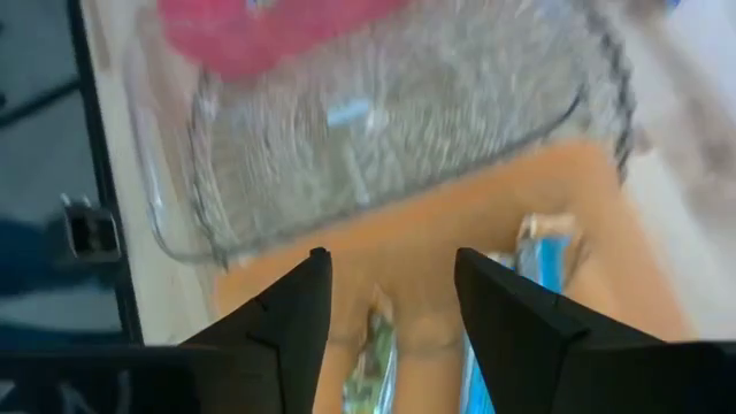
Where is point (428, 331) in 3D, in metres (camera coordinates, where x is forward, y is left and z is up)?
(0.277, -0.047, -0.095)

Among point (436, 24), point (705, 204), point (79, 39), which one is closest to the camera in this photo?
point (705, 204)

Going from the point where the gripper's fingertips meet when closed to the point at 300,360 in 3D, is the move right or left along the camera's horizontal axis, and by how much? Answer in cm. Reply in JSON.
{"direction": "left", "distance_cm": 2.3}

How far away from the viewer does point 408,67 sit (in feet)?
1.029

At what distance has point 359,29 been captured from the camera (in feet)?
1.084

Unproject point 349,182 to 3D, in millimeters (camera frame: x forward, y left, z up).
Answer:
(310, 14, 18)

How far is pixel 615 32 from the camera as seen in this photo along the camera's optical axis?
28.3cm

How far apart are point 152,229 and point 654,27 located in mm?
453

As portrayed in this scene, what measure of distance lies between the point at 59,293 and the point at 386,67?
1.218 feet

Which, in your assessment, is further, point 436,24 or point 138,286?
point 138,286

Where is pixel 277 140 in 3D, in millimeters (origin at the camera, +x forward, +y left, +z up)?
(332, 78, 56)

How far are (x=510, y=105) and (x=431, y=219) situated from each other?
0.107 metres

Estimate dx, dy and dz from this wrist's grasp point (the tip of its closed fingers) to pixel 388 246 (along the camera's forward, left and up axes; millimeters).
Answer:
(185, -7, -15)

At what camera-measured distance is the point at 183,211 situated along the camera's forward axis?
0.346m

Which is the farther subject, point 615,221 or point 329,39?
point 329,39

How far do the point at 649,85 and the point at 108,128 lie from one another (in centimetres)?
48.9

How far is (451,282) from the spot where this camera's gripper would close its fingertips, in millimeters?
183

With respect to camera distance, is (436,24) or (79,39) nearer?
(436,24)

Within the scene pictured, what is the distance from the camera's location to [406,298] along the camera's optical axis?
0.285 meters

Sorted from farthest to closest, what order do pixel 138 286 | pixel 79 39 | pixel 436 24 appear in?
pixel 79 39
pixel 138 286
pixel 436 24

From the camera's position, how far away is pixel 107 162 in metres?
0.379

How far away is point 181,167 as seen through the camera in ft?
1.160

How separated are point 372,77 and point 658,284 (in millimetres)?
262

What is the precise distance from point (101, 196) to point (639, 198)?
470 millimetres

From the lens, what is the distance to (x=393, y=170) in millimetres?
302

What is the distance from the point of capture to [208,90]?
0.358 metres

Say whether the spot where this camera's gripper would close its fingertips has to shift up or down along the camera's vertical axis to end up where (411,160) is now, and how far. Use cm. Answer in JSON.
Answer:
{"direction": "up", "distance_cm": 5.3}
